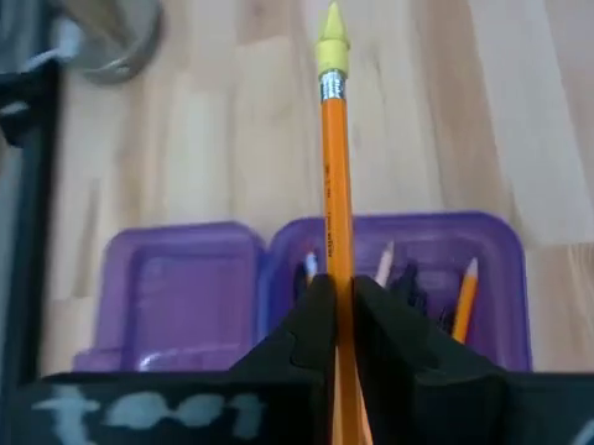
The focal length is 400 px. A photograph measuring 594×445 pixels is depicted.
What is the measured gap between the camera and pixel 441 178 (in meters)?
0.25

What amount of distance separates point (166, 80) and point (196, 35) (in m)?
0.05

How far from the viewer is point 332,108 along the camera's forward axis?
107 millimetres

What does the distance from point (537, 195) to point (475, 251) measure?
0.05m

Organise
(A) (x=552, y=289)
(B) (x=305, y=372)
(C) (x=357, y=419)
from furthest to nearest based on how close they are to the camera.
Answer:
1. (A) (x=552, y=289)
2. (C) (x=357, y=419)
3. (B) (x=305, y=372)

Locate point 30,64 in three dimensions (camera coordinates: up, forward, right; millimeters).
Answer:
(143, 369, -241)

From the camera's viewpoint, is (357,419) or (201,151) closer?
(357,419)

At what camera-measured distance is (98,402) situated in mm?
36

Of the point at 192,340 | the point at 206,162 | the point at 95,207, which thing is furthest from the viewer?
the point at 95,207

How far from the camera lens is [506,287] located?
0.21 metres

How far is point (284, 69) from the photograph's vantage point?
1.006 feet

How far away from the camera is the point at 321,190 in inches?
10.84

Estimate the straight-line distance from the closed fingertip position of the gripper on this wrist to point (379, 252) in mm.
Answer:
144

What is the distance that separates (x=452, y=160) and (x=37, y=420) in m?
0.25

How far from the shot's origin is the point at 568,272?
21.6 cm

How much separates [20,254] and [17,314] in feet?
0.16

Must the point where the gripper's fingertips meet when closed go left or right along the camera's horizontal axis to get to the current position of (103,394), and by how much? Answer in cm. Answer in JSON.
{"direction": "left", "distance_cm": 3.1}

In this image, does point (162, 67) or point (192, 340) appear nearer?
point (192, 340)

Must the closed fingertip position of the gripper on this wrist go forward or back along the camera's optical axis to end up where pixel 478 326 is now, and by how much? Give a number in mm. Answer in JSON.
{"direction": "forward", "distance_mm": 115}

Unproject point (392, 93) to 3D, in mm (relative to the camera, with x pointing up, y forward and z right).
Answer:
(89, 273, 66)

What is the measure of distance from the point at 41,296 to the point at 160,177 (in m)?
0.14

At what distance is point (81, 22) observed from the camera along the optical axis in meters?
0.33

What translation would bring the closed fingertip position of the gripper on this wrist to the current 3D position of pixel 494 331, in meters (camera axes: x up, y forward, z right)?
(-0.041, 0.109, 0.096)

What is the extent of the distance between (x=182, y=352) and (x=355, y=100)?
8.53 inches

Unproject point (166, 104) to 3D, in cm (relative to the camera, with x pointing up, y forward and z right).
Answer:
(9.9, 33.9, -10.9)

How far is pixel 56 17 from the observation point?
0.38 metres
